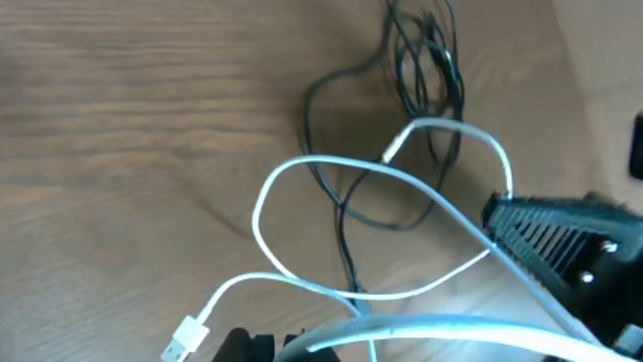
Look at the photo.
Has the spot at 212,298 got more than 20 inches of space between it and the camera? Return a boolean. False
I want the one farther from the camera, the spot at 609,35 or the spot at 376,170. The spot at 609,35.
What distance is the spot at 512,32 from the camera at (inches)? ~30.7 inches.
